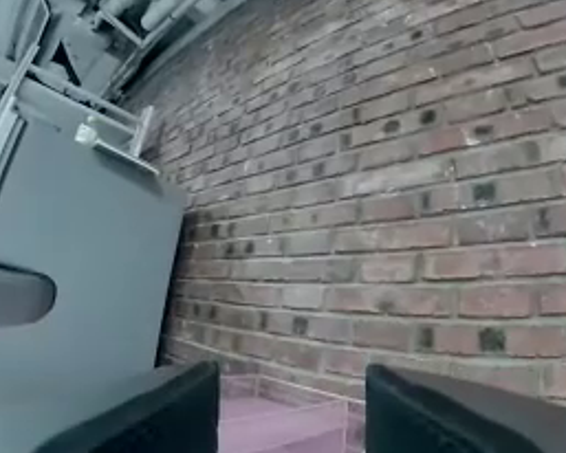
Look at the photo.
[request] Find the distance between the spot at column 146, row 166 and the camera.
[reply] It's about 83.1 cm away.
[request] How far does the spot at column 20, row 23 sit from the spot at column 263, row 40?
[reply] I get 238.0 cm.
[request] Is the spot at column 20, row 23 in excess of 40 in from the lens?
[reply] yep
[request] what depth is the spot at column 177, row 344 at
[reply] Maybe 93.9 cm.
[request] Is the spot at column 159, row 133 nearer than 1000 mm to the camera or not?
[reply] nope
